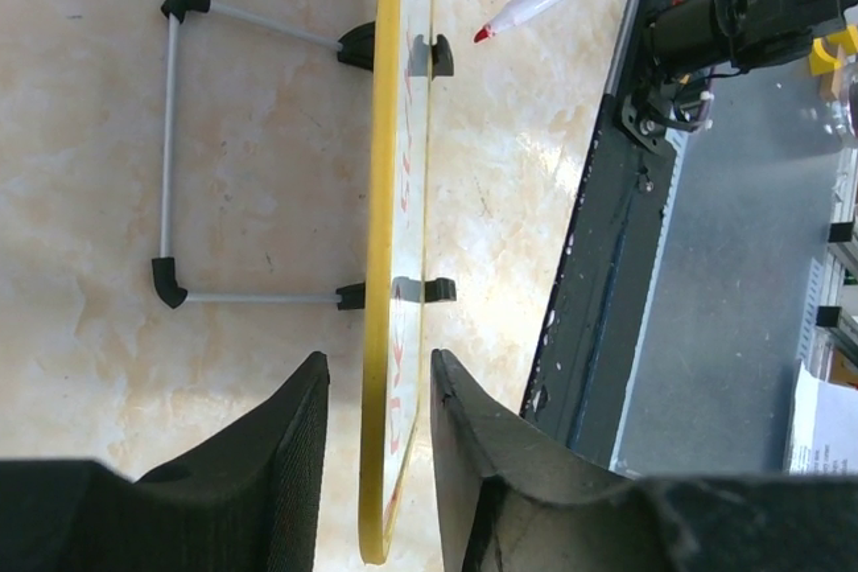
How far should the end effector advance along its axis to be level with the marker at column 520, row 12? 4.1 inches.
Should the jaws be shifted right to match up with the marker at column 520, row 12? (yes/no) Yes.
